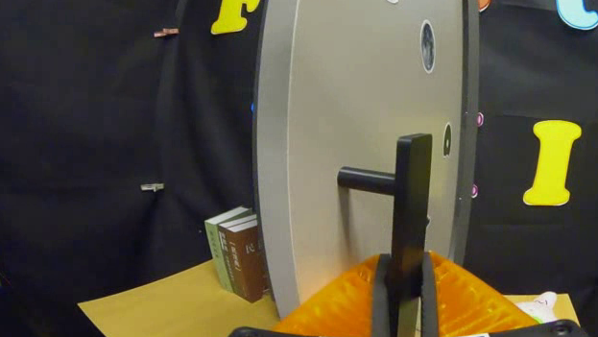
The distance from the camera to pixel (251, 33) is 0.986 metres.
The distance from the camera to pixel (164, 247) is 1.224 metres.
The distance from the camera to pixel (242, 155) is 1.082 metres.
The distance from the camera to pixel (249, 140) is 1.059 metres.
The distance from the camera to pixel (589, 158) is 0.674 metres.
